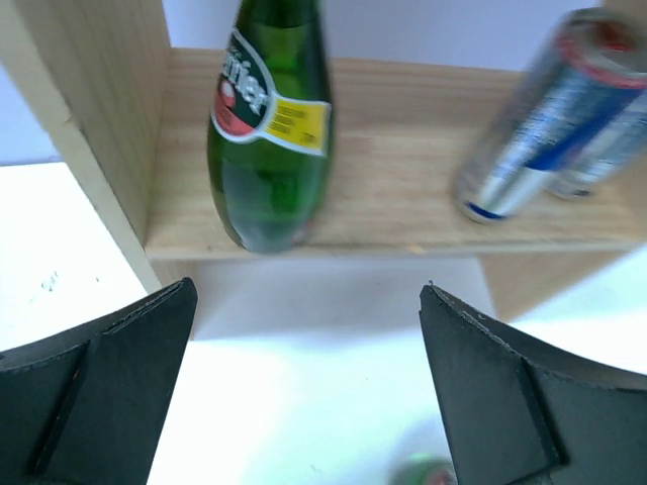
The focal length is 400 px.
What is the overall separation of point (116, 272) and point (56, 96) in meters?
0.348

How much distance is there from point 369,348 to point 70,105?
0.383 meters

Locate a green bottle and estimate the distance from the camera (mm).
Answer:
(267,131), 166 mm

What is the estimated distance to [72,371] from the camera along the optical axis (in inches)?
3.04

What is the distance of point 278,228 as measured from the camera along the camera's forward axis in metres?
0.227

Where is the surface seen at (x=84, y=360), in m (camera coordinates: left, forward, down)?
(0.049, 0.081, 0.024)

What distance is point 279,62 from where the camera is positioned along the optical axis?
0.481ft

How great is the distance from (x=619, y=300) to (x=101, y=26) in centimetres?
65.5

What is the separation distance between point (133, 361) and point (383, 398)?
37.6cm

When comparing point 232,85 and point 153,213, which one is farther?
point 153,213

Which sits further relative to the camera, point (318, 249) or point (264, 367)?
point (264, 367)

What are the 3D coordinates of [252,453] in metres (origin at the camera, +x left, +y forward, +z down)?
(0.069, 0.388, 0.206)

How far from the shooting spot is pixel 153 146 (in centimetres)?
27.4

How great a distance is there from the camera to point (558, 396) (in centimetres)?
6.3

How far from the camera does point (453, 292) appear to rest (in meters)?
0.509

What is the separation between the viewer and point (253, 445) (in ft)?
1.283

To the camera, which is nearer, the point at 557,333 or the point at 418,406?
the point at 418,406

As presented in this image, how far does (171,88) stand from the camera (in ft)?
1.036
